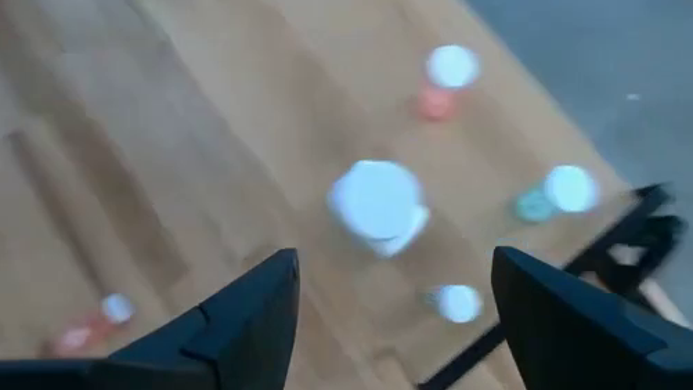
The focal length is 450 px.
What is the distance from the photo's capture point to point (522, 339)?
0.294ft

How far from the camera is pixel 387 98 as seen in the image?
12.61 inches

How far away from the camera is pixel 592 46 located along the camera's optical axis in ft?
4.630

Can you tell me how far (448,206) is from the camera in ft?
0.999

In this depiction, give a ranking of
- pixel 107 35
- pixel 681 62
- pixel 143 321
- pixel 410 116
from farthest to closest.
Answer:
pixel 681 62 → pixel 107 35 → pixel 143 321 → pixel 410 116

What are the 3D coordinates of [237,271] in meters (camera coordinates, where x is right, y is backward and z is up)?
(-0.107, -0.444, -0.075)

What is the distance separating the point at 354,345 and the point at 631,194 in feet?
0.890

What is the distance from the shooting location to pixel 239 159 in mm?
466

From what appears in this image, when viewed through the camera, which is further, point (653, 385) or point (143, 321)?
point (143, 321)

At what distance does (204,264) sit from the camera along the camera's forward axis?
0.445 metres

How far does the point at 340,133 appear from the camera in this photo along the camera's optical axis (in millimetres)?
315

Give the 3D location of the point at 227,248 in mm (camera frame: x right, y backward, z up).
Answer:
(-117, -449, -53)

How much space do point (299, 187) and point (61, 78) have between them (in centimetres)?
34.4

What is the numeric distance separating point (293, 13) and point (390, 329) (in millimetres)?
238

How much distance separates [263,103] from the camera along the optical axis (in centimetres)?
32.0

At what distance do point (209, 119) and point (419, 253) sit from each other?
0.287 m

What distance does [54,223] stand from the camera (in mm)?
452

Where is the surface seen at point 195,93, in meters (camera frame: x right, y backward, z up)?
(-0.160, -0.480, 0.108)

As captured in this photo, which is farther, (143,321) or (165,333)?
(143,321)

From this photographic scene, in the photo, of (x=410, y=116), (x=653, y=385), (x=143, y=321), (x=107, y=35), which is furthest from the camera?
(x=107, y=35)

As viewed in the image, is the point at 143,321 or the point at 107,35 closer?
the point at 143,321

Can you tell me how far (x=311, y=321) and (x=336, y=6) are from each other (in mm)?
284

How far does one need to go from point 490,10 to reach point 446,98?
1325 mm
